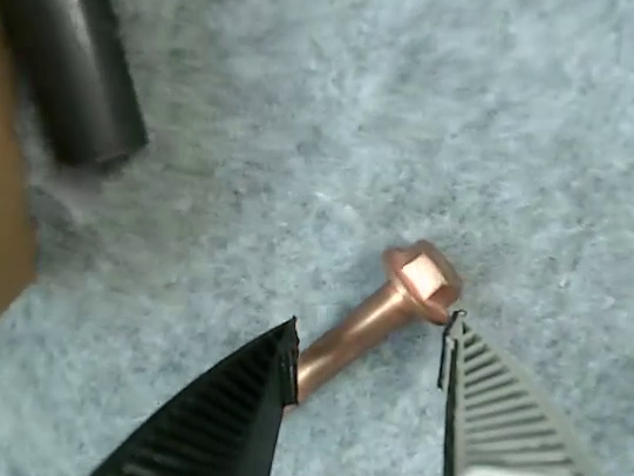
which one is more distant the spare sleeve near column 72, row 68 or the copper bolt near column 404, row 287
the copper bolt
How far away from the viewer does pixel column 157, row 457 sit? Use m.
0.085 m
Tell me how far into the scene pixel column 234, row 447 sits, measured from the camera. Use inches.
3.5 in
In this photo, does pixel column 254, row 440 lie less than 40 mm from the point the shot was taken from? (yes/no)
no
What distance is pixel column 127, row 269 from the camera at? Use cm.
13.0 cm
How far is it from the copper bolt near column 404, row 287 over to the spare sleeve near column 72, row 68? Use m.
0.081 m
